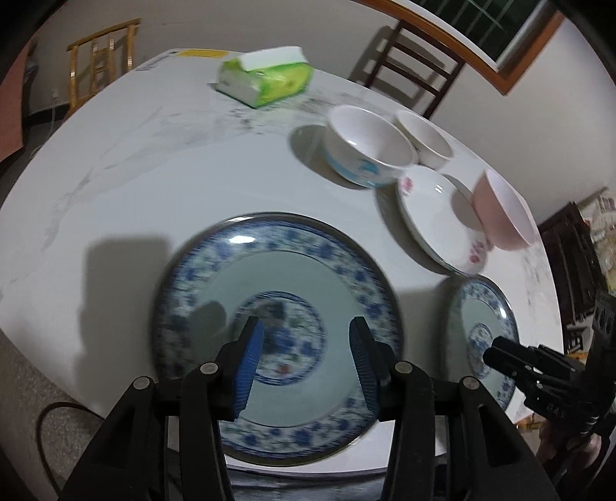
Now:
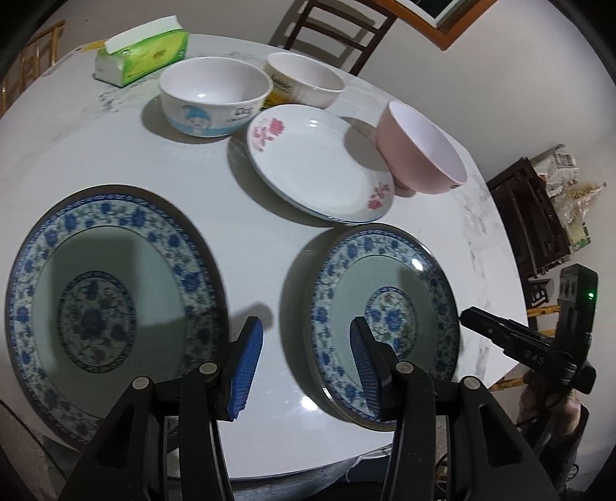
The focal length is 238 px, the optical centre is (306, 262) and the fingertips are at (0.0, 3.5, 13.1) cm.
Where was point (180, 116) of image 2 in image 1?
[351, 165]
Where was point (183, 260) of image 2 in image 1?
[368, 293]
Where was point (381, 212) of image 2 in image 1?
[480, 266]
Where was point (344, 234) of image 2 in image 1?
[462, 283]
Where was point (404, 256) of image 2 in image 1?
[490, 301]
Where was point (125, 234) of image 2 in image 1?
[312, 262]
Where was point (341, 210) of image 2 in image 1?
[454, 262]
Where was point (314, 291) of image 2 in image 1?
[447, 323]
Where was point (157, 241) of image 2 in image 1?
[344, 273]
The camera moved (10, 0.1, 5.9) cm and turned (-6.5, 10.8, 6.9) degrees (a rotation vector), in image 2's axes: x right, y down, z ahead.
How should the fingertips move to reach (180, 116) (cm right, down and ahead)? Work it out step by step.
Same point in image 1: (351, 165)
Lens distortion: too large to triangulate
Depth by eye ≈ 15.5 cm
Right of the camera ≈ -10.9 cm
Down from the camera ≈ -12.5 cm
Offset = (right, down, depth) - fingertips = (-10.9, -12.5, 15.5) - (0.0, 3.5, 13.1) = (-10.9, -16.0, 2.4) cm
Between the fingers? no
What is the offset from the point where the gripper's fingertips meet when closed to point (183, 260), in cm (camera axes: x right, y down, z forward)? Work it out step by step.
Same point in image 1: (368, 293)
Lens distortion: too large to triangulate
Depth by eye ≈ 14.7 cm
Right of the camera ≈ -8.4 cm
Down from the camera ≈ -0.1 cm
Offset = (right, down, depth) - fingertips = (-8.4, -0.1, 14.7) - (0.0, 3.5, 13.1) = (-8.4, -3.6, 1.6) cm
Between the fingers? no
